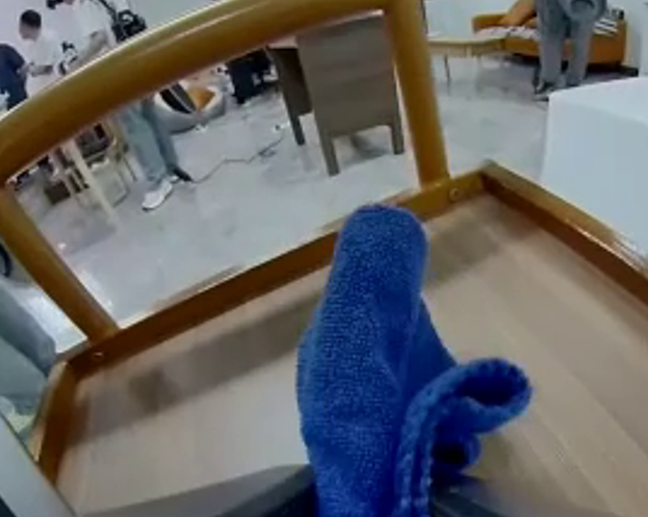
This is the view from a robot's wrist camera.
Find the distance between the cloth located at <373, 423> and the camera.
(A) 0.01 meters
(B) 0.02 meters
(C) 0.07 meters
(D) 0.04 meters
Answer: C
I'd like to know which is nearer the camera: the spot at <151, 150> or the spot at <88, 274>.
(A) the spot at <151, 150>
(B) the spot at <88, 274>
Answer: B
Need depth of the spot at <322, 283> from the camera.
(A) 0.05 meters
(B) 0.12 meters
(C) 0.19 meters
(D) 0.08 meters
Answer: C
Need the farther of the spot at <81, 211> and the spot at <221, 114> from the camera.
(A) the spot at <221, 114>
(B) the spot at <81, 211>
Answer: A
Give the depth of the spot at <639, 300> relative to the camera.
(A) 0.12 meters
(B) 0.24 meters
(C) 0.06 meters
Answer: A
Looking at this photo, what's the depth of the spot at <276, 117>?
(A) 5.55 meters
(B) 3.35 meters
(C) 2.03 meters
(D) 9.17 meters
Answer: B
